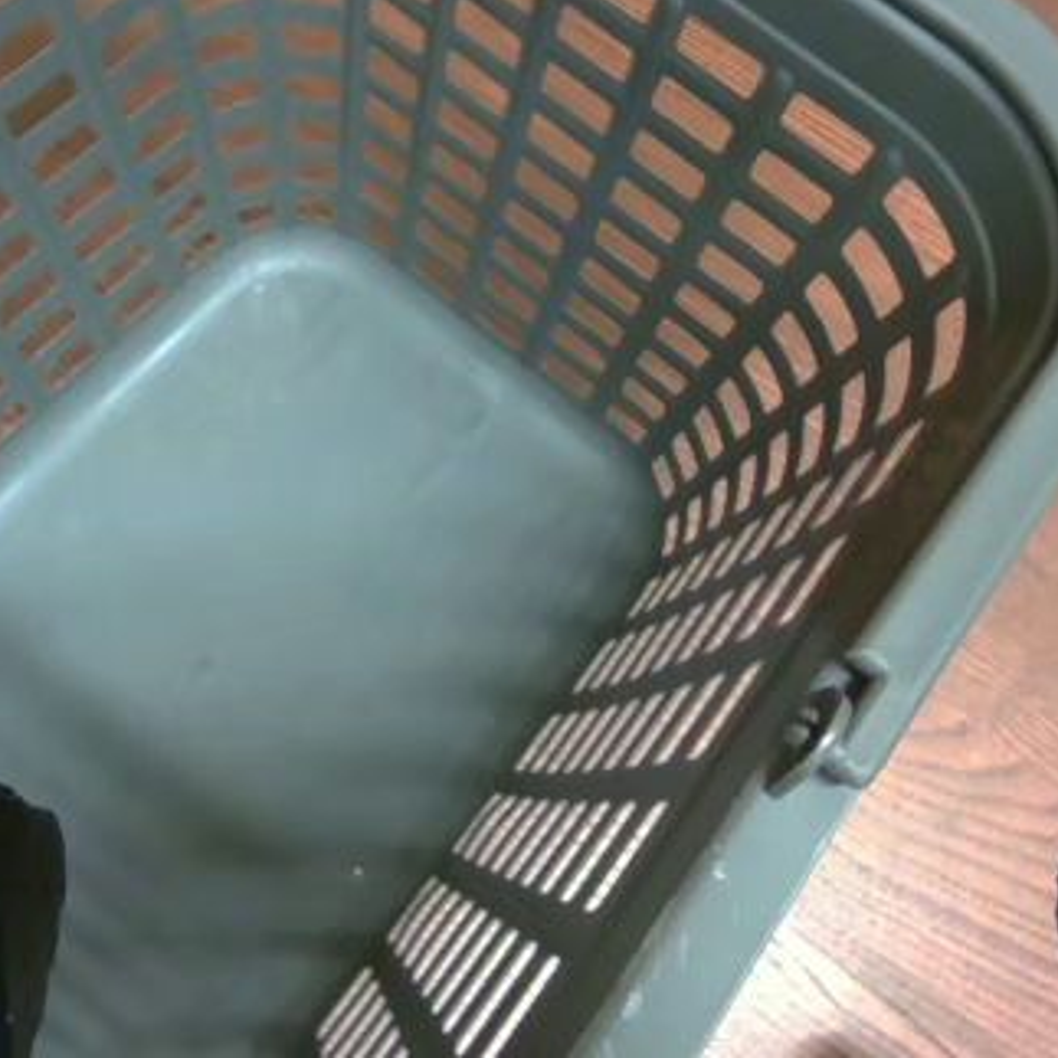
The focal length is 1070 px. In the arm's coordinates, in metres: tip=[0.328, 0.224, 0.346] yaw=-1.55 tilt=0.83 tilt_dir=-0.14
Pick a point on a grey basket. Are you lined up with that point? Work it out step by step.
Grey basket: pixel (319, 342)
Spot straight below the gripper: (392, 865)
Offset right in the picture ≈ -0.045 m
Offset up in the picture ≈ 0.213 m
Picture right, in the arm's axes = (cos(yaw), sin(yaw)) = (cos(-1.55), sin(-1.55)) = (0.021, -1.000)
Picture up, in the arm's axes = (-sin(yaw), cos(yaw)) = (1.000, 0.021)
Move = offset right × picture right + offset up × picture up = -0.045 × (0.021, -1.000) + 0.213 × (1.000, 0.021) = (0.212, 0.049) m
Target = tip + move = (0.328, 0.224) + (0.212, 0.049) = (0.540, 0.273) m
Distance to move = √(0.212² + 0.049²) = 0.218 m
Lined up (within 0.02 m)? 0.218 ≥ 0.02, so no
